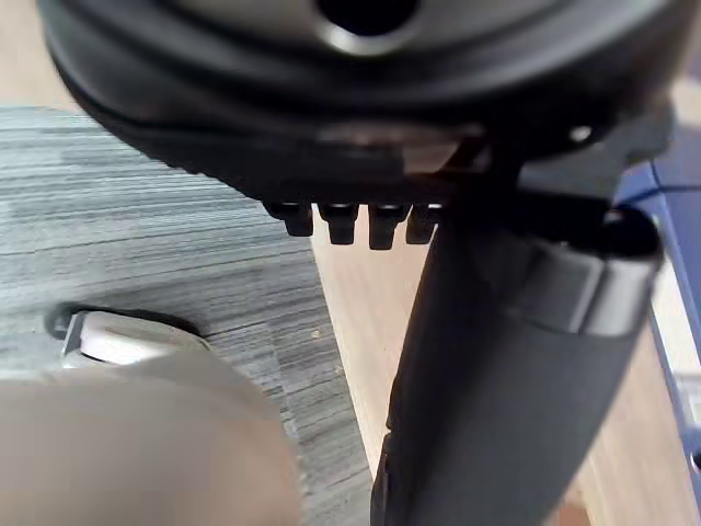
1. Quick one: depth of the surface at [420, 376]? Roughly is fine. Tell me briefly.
6 cm or so.
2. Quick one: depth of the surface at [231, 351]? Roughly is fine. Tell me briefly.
56 cm or so.
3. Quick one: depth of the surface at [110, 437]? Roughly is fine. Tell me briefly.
10 cm or so.
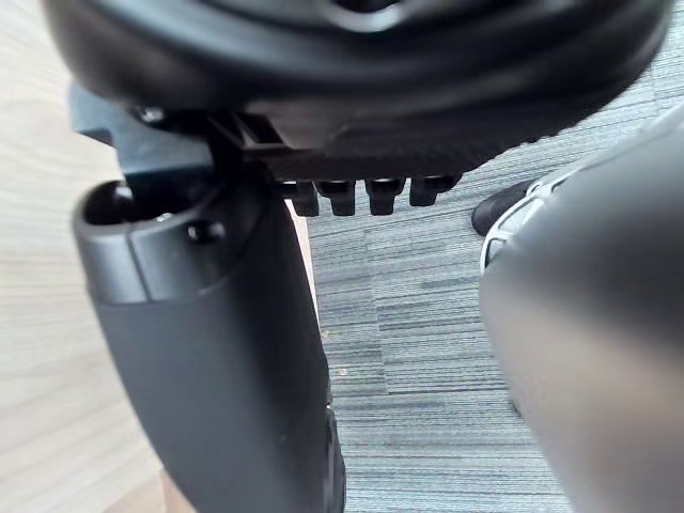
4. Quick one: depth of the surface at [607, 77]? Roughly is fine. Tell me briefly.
4 cm or so.
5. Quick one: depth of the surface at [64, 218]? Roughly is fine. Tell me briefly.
21 cm or so.
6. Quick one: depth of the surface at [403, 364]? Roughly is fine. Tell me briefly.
60 cm or so.
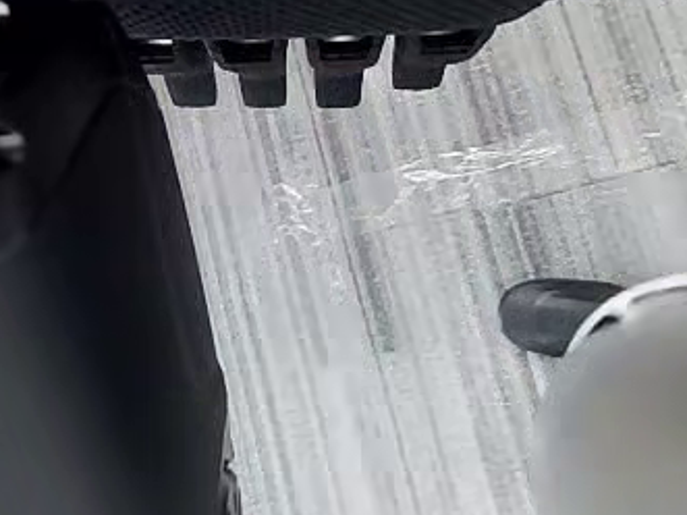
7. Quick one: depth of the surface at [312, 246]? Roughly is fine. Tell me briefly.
65 cm or so.
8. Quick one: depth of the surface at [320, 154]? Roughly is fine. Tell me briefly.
64 cm or so.
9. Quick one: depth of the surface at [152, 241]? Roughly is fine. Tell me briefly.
6 cm or so.
